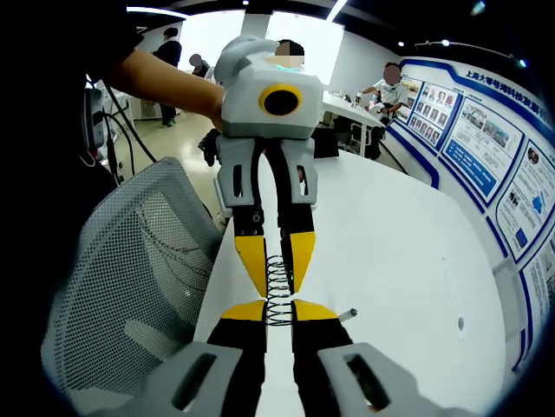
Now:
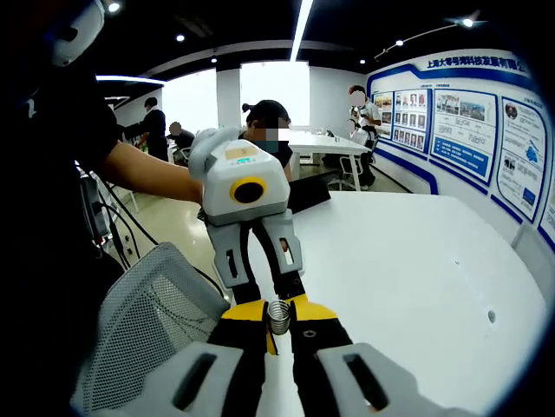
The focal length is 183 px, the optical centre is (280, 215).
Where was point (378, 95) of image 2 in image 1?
[406, 79]
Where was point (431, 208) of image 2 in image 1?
[431, 199]
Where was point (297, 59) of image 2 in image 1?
[334, 21]
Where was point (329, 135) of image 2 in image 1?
[347, 99]
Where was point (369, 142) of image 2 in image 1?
[385, 119]
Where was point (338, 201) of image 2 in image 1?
[345, 161]
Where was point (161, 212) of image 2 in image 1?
[161, 140]
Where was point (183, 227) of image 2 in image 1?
[181, 159]
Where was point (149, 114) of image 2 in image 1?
[165, 44]
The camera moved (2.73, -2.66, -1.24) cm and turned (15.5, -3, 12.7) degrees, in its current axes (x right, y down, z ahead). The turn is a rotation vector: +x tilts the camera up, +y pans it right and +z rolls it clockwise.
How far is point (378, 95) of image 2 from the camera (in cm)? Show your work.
In image 1: (406, 79)
Lens distortion: too large to triangulate
Estimated depth ≈ 305.5 cm
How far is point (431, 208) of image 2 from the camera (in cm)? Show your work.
In image 1: (431, 199)
Lens distortion: too large to triangulate
Estimated depth ≈ 61.3 cm
